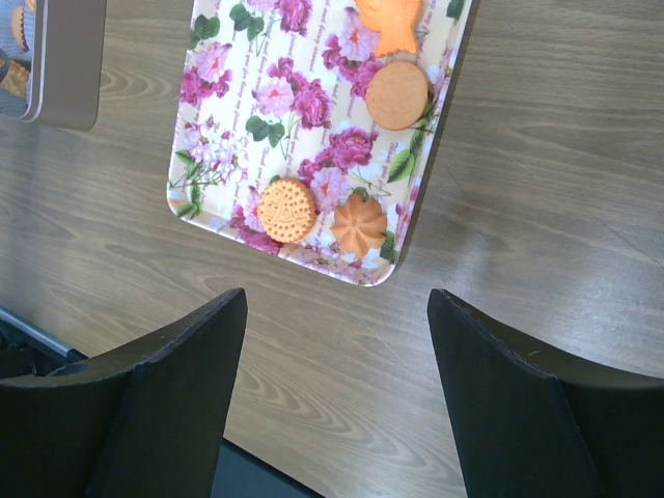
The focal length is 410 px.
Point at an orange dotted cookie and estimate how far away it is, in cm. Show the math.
Position in the image: (397, 92)
Edge pixels: (374, 119), (421, 72)
Size in pixels = √((421 − 374)² + (119 − 72)²) = 66 px
Actual size ≈ 4.2 cm
Distance = focal length × actual size / size in pixels = 410 × 4.2 / 66 = 26.1 cm
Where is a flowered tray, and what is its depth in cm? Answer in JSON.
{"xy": [280, 72], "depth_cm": 30.5}
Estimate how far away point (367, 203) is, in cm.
28.3
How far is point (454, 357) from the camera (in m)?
0.116
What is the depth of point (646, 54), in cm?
21.6
